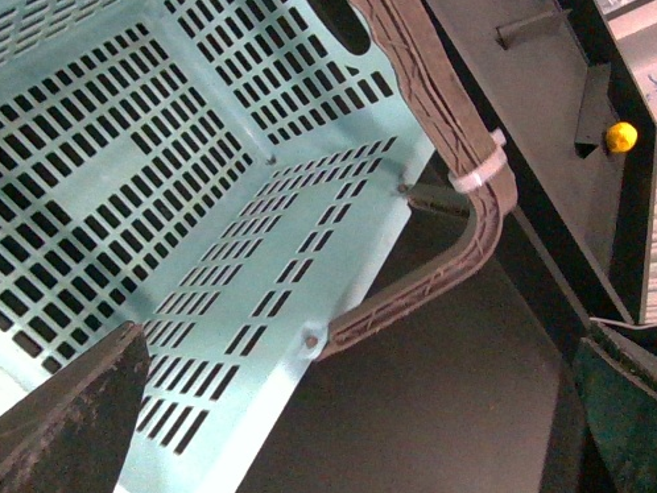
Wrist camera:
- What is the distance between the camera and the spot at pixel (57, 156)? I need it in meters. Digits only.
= 0.396
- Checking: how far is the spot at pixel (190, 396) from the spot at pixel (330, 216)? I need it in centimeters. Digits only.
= 15.9
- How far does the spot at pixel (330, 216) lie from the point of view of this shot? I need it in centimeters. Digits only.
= 38.5
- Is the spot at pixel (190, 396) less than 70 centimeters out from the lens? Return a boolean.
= True
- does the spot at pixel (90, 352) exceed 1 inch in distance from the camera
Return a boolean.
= True
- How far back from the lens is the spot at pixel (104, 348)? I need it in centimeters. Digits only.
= 8.7
